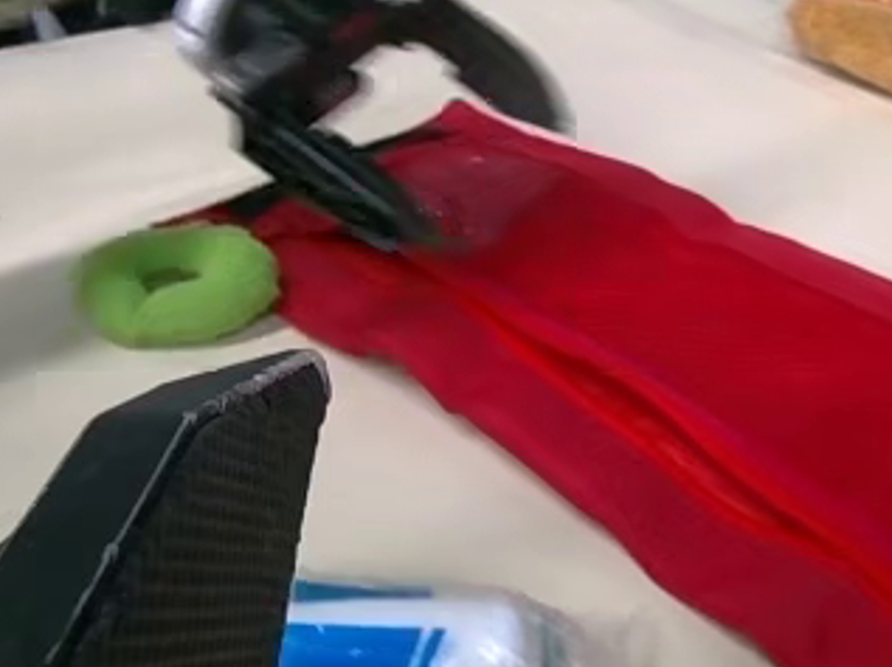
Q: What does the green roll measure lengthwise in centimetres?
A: ~7.3 centimetres.
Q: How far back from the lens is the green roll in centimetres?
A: ~41.4 centimetres.
